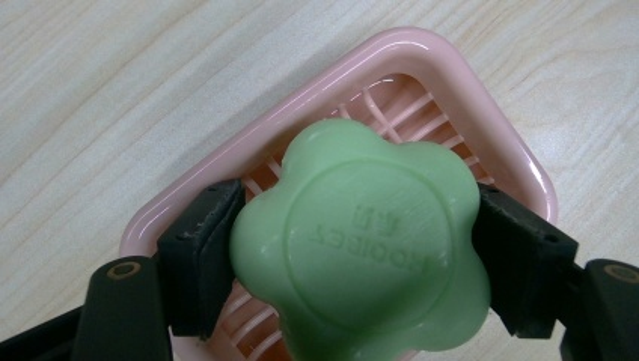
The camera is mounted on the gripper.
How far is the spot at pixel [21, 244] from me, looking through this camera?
0.126 m
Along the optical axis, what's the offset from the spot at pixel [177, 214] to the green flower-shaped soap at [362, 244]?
-0.029 m
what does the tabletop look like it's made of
Light wood or wood-look laminate.
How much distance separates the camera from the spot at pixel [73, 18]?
0.125 m
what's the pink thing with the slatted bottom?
It's a shallow slatted tray, like a soap dish.
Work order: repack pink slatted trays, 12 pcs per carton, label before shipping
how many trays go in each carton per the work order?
The work order says 12 pcs per carton.
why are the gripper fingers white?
They're not, they're black.
